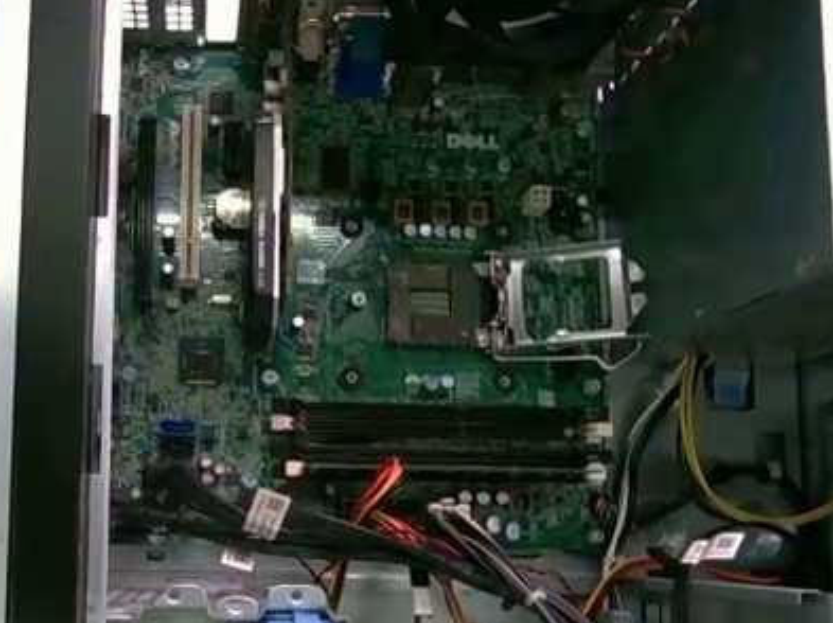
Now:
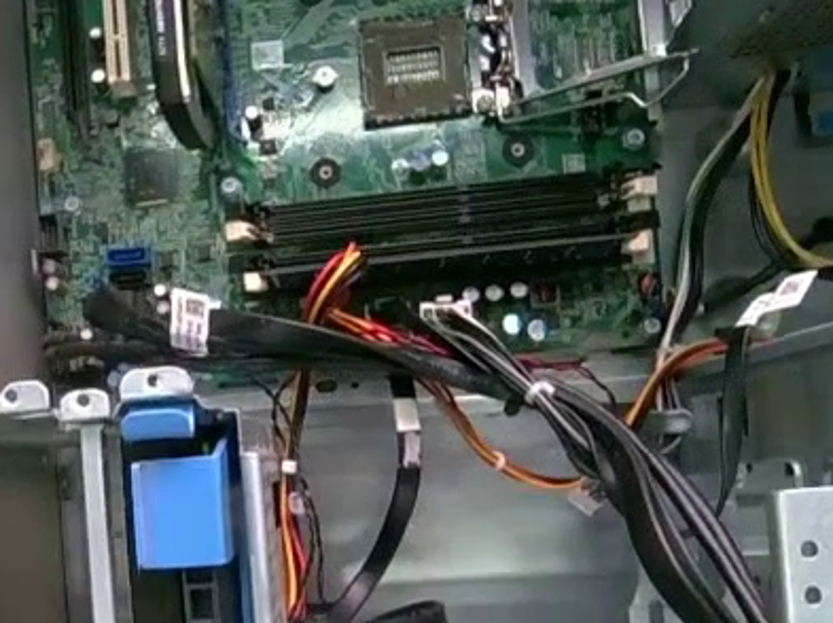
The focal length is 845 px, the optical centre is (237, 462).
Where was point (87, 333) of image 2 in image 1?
[139, 493]
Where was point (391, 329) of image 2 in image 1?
[415, 529]
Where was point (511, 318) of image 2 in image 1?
[494, 519]
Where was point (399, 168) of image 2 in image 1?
[411, 383]
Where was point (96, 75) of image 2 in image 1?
[165, 267]
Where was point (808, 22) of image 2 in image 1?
[730, 336]
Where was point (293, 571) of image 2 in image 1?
out of view
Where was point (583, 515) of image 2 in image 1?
out of view
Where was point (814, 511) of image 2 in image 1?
out of view
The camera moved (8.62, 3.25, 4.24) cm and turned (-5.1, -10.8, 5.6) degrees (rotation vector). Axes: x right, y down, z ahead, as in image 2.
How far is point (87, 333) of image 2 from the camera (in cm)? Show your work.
In image 1: (139, 493)
Lens distortion: small
Corrected for the turn = (139, 493) rotated by (5.1, 10.8, -5.6) degrees = (298, 419)
Disparity in x = 298 - 87 = 211 px
Pixels from centre = 298 - 237 = 61 px
Depth = (focal length · move right - pixels from centre · move ahead) / disparity = (845 · 8.62 - 61 · 4.24) / 211 = (7283.9 - 258.64) / 211 = 7025.26 / 211 = 33.3 cm
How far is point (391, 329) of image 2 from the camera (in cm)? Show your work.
In image 1: (415, 529)
Lens distortion: small
Corrected for the turn = (415, 529) rotated by (5.1, 10.8, -5.6) degrees = (592, 428)
Disparity in x = 592 - 391 = 201 px
Pixels from centre = 592 - 237 = 355 px
Depth = (focal length · move right - pixels from centre · move ahead) / disparity = (845 · 8.62 - 355 · 4.24) / 201 = (7283.9 - 1505.2) / 201 = 5778.7 / 201 = 28.7 cm
